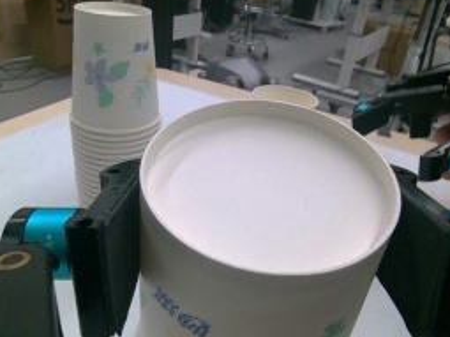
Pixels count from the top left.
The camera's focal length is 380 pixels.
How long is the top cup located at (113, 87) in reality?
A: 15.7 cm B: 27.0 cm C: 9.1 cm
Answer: C
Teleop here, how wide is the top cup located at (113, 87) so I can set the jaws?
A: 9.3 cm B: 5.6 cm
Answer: B
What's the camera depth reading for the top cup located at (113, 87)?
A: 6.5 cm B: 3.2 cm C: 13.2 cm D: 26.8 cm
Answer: D
